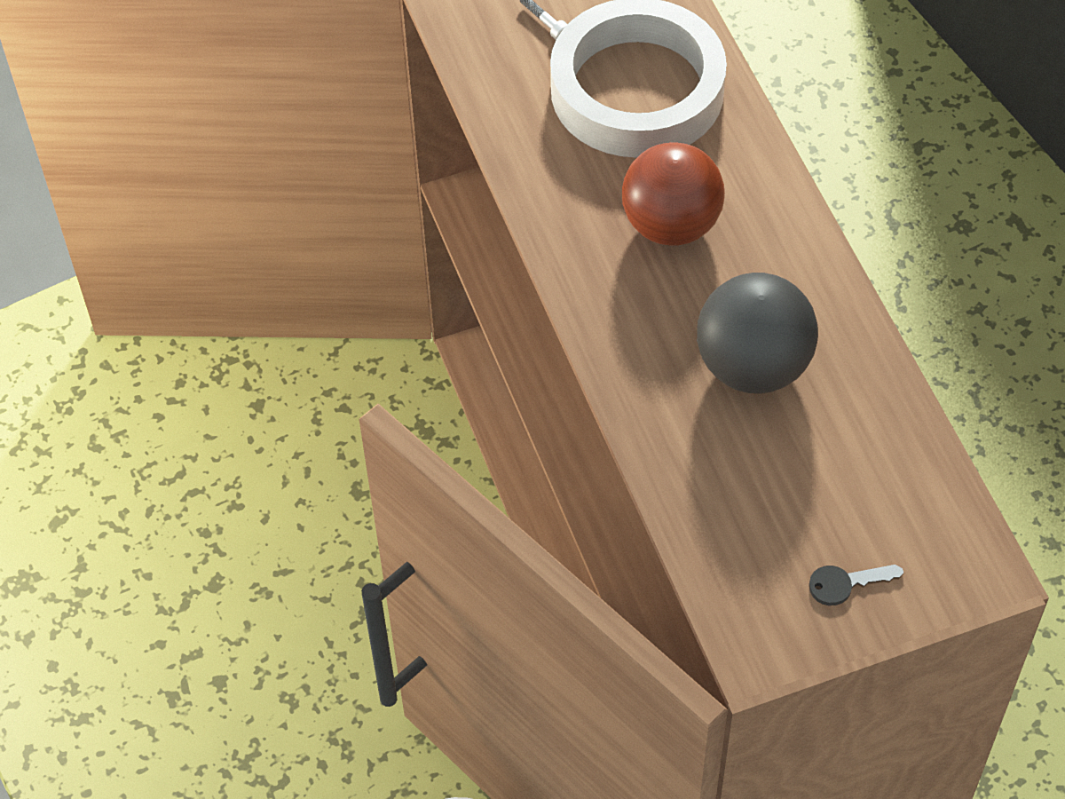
### Of the ball at (673, 193) and point (453, 462), which has the smaller depth? Format: JSON
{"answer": "ball at (673, 193)"}

### Which of point (899, 200) or the key at (844, 581) is the shorter distance from the camera? Format: JSON
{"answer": "key at (844, 581)"}

### What depth does the camera see point (524, 671) at in metres? Format: JSON
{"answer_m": 1.24}

### Is it more than 0.61 m from the camera to point (396, 454)? Format: JSON
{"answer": true}

